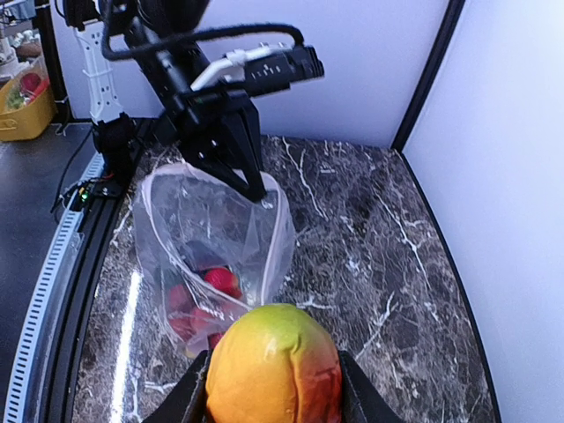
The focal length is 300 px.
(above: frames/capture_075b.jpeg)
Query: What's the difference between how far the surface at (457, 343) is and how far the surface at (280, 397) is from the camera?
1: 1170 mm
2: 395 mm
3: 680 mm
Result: 2: 395 mm
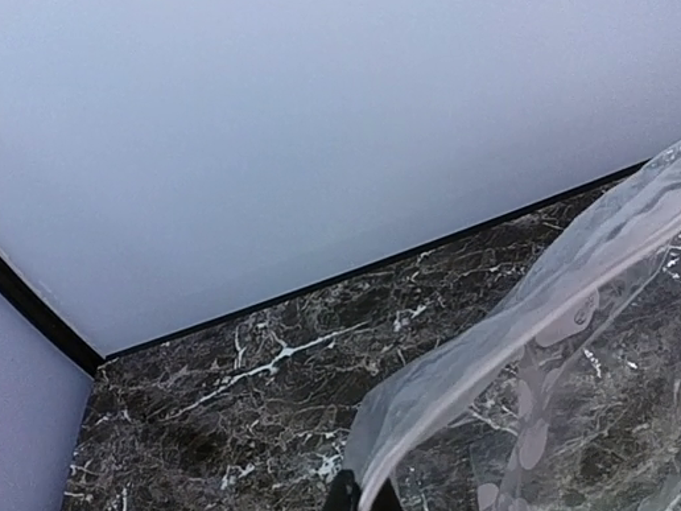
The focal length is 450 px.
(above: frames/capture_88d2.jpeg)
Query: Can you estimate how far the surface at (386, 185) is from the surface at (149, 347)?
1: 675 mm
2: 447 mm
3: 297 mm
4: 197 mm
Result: 2: 447 mm
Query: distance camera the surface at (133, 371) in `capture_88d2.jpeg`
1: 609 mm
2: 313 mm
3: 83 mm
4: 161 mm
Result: 1: 609 mm
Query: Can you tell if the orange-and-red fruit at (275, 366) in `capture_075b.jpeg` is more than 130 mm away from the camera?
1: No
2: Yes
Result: 1: No
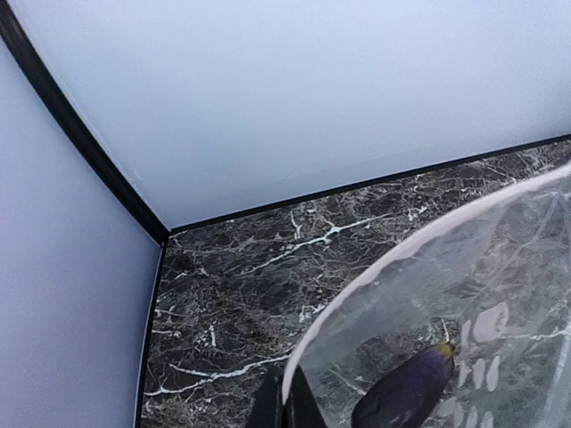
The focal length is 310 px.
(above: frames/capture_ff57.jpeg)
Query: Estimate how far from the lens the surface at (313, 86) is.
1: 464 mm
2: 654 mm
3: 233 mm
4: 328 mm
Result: 1: 464 mm
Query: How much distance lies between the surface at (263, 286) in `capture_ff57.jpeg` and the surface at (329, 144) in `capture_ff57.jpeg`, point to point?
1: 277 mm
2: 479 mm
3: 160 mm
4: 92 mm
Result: 1: 277 mm
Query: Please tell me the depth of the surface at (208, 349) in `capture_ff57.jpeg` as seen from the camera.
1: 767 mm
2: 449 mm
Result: 2: 449 mm
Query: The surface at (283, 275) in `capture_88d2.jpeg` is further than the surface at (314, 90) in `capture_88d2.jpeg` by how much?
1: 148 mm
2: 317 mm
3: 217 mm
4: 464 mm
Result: 1: 148 mm
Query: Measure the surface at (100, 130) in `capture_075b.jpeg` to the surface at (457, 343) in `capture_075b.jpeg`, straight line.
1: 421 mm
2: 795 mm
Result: 2: 795 mm
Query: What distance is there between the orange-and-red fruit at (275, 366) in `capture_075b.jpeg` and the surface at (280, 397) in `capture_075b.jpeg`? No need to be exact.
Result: 8 mm
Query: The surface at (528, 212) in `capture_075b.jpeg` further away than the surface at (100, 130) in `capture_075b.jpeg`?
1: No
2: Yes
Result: 1: No
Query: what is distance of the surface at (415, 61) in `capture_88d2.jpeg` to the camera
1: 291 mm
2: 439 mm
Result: 2: 439 mm
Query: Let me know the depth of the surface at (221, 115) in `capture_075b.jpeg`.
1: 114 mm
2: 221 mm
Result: 2: 221 mm
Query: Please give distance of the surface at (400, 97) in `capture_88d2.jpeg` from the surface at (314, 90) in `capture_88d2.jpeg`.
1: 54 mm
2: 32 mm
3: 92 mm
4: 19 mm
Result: 3: 92 mm
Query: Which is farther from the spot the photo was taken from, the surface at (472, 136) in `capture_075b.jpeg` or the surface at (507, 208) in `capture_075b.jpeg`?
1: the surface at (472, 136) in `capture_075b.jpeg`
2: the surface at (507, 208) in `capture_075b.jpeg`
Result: 1: the surface at (472, 136) in `capture_075b.jpeg`
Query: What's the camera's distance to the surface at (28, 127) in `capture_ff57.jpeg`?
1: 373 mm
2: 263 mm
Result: 1: 373 mm
